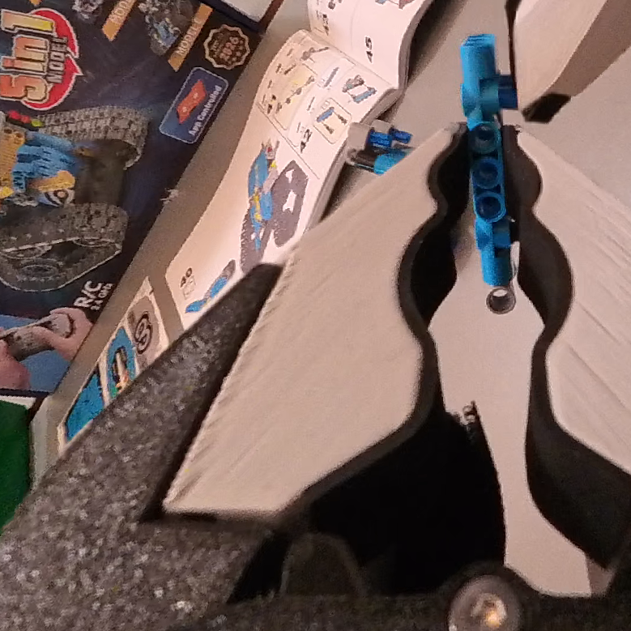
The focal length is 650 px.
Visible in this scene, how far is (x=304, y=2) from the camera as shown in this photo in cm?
42.4

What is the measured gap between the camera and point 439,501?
21.0cm

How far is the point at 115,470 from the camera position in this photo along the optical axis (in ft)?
0.257

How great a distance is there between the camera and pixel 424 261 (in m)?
0.100

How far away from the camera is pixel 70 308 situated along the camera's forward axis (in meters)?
0.540

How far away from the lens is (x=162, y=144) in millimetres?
487

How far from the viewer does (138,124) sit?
47.2 cm

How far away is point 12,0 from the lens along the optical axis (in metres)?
0.403

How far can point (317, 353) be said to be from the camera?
85 millimetres

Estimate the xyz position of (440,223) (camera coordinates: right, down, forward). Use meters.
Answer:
(0.020, -0.015, 0.102)
